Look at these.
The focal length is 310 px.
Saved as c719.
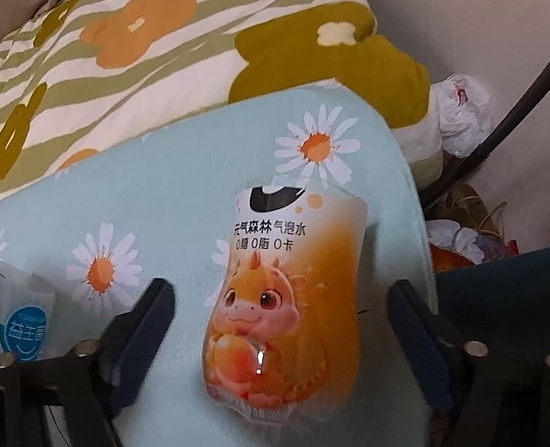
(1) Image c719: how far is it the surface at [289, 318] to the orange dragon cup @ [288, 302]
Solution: about 0.2 inches
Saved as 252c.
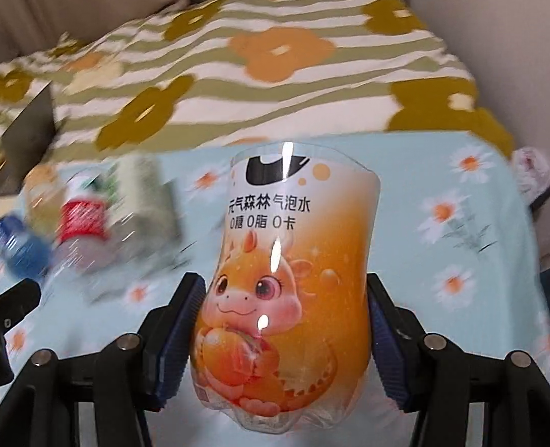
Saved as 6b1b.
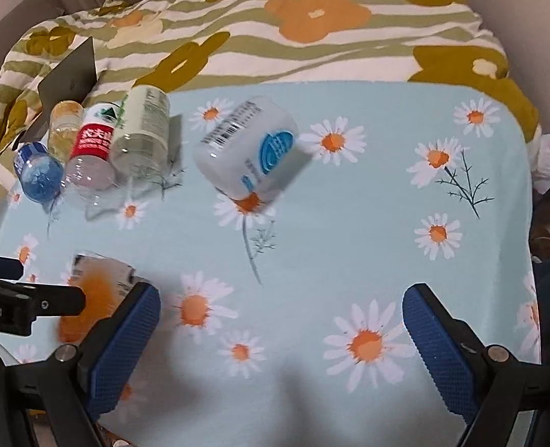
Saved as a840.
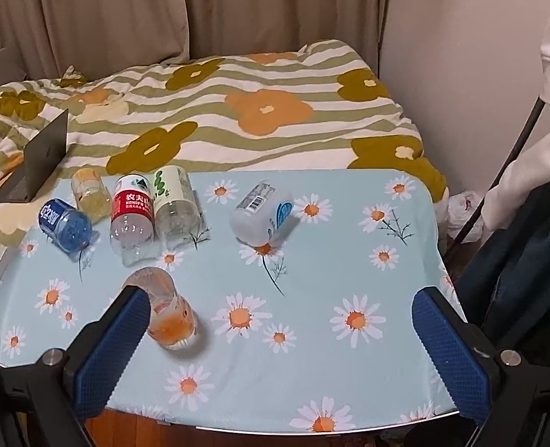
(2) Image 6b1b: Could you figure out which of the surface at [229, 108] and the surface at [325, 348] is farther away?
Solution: the surface at [229, 108]
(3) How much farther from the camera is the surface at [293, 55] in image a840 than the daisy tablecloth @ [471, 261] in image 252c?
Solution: 44.3 inches
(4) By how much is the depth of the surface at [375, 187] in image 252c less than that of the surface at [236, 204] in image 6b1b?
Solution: 6.9 inches
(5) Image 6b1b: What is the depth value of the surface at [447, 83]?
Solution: about 14.6 inches
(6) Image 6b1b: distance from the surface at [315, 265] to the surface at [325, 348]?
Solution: about 2.5 inches
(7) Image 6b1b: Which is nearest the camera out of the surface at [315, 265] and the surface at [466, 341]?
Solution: the surface at [466, 341]
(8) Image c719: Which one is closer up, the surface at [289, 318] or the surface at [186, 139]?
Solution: the surface at [289, 318]
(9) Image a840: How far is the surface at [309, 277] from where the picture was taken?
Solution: about 15.3 inches
